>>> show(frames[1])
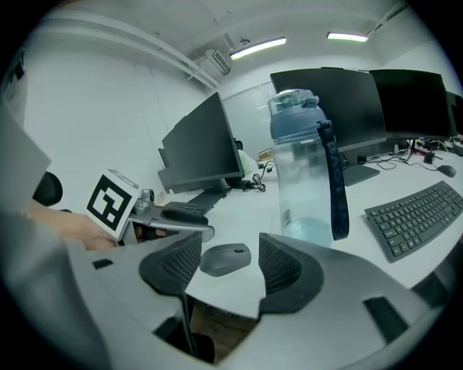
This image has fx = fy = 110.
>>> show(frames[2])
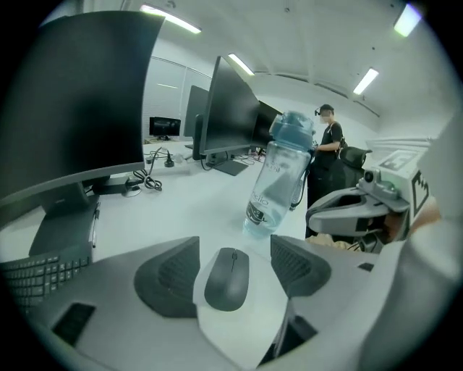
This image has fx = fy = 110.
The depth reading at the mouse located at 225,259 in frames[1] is 0.19 m.
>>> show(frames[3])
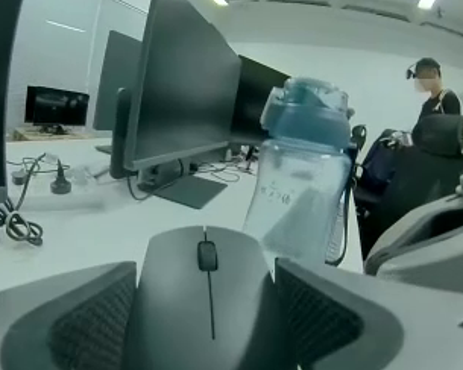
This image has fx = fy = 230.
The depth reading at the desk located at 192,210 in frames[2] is 0.28 m.
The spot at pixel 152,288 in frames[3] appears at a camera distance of 0.09 m.
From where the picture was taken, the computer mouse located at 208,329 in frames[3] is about 0.07 m away.
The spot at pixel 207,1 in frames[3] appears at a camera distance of 3.56 m.
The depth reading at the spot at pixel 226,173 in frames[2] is 0.54 m.
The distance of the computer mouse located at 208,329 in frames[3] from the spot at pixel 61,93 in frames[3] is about 2.59 m.
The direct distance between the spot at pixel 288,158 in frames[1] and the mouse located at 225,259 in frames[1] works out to 0.21 m.
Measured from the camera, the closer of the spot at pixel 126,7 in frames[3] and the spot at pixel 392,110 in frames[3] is the spot at pixel 126,7 in frames[3].
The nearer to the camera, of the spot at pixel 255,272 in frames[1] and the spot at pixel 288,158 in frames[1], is the spot at pixel 288,158 in frames[1].
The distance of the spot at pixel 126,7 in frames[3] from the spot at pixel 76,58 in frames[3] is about 1.07 m.
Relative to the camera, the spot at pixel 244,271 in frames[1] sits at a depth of 0.17 m.
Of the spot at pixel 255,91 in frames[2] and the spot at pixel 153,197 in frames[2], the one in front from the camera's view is the spot at pixel 153,197 in frames[2].
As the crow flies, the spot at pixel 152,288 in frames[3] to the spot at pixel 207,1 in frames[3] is 5.01 m.
